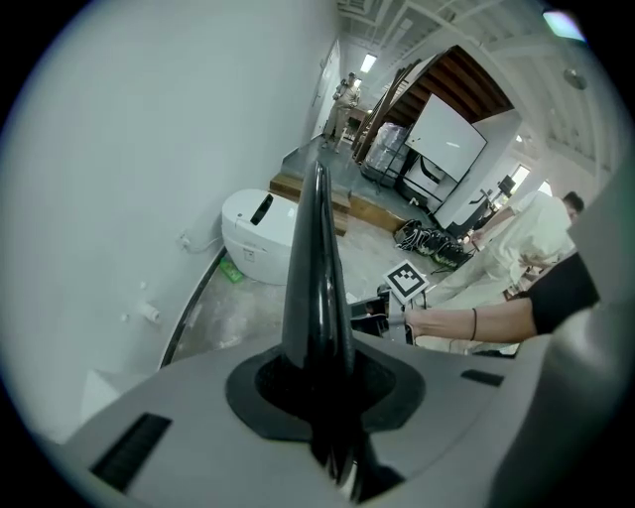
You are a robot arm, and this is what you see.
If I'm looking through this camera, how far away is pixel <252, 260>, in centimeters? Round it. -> 81 centimeters.
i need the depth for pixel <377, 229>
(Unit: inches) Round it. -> 81 inches.
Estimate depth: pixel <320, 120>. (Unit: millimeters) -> 3036 millimeters.
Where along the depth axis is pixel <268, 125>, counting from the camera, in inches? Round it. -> 38 inches.
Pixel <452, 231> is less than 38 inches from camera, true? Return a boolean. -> False
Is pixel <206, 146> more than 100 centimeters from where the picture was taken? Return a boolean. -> False
